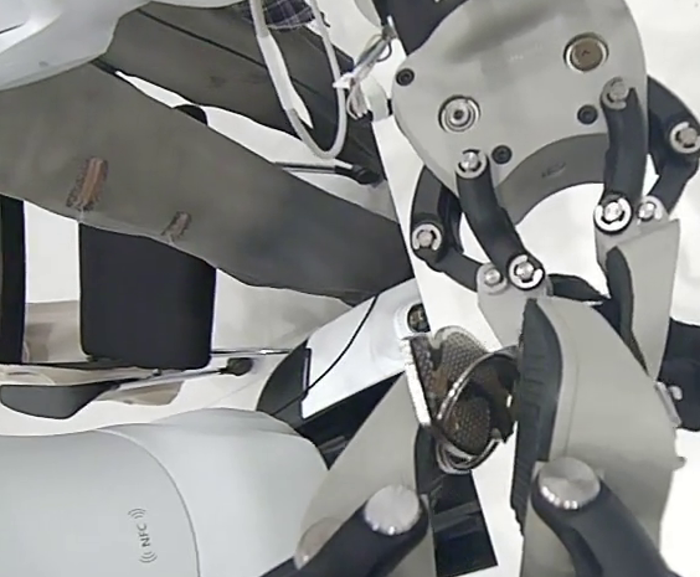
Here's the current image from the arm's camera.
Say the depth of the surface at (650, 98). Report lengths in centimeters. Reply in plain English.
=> The depth is 15.9 cm.
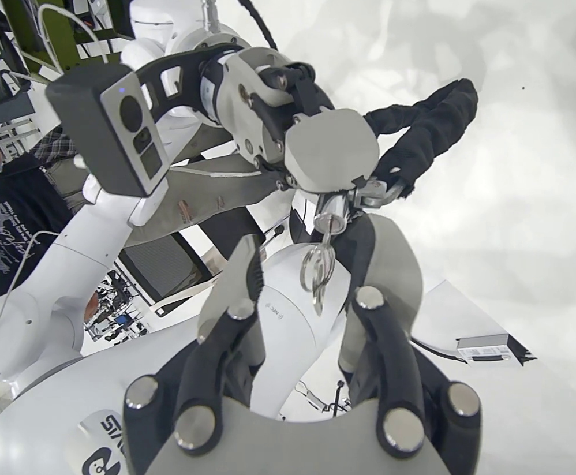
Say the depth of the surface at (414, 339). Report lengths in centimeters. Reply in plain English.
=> The depth is 156.0 cm.
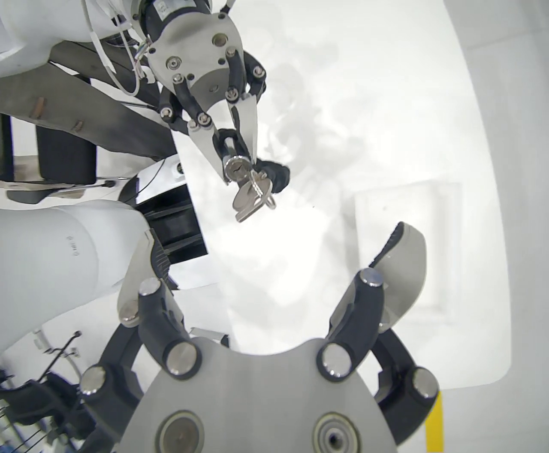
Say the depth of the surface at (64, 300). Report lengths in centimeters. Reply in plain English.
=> The depth is 36.2 cm.
